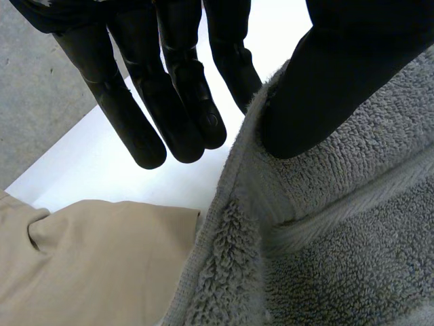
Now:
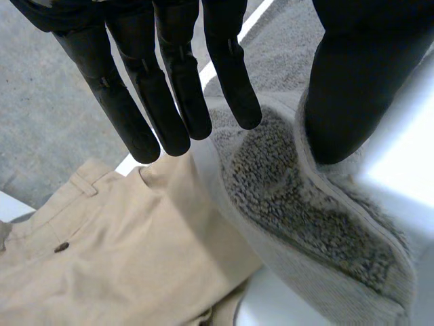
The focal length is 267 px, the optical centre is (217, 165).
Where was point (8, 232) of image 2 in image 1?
out of view
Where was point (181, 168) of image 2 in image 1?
[67, 239]
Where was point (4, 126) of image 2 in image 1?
out of view
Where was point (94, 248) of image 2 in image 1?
out of view
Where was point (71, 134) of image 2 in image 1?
out of view
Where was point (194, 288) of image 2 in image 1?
out of view
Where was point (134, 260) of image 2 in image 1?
out of view
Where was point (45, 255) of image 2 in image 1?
out of view
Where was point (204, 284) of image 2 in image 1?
out of view
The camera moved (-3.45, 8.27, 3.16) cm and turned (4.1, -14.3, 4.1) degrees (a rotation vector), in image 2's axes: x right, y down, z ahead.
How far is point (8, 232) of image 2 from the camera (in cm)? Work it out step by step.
In image 1: out of view, so can't triangulate
Depth ≈ 34.3 cm
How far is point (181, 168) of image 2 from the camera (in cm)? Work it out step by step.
In image 1: (67, 239)
Lens distortion: small
Corrected for the turn = (67, 239) rotated by (-4.1, 14.3, -4.1) degrees = (149, 259)
Parallax in y = 259 - 168 = 91 px
Pixels from centre = 259 - 165 = 94 px
Depth = (focal length · move down - pixels from centre · move ahead) / parallax = (267 · 8.27 - 94 · 3.16) / 91 = (2208.09 - 297.04) / 91 = 1911.05 / 91 = 21.0 cm
